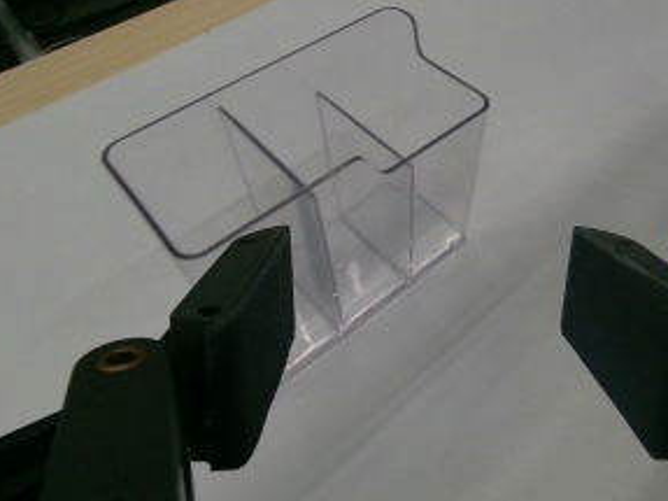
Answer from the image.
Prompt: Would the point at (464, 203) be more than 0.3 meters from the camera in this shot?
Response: No.

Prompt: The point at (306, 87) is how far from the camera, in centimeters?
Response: 20.7 centimeters.

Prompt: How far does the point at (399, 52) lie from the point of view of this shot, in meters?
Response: 0.214 meters.

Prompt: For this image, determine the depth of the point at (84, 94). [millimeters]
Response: 360 millimeters.

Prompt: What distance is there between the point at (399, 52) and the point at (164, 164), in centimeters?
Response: 10.6 centimeters.

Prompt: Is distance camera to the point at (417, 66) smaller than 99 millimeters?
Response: No.

